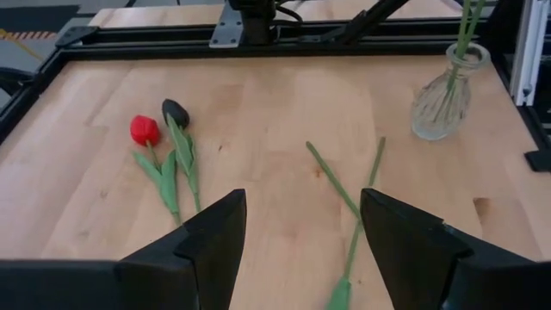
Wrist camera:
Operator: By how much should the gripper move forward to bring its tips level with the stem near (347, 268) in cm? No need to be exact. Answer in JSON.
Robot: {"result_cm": 12}
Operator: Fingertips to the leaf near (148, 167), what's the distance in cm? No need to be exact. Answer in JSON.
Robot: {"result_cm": 30}
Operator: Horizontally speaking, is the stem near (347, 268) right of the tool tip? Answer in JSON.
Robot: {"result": true}
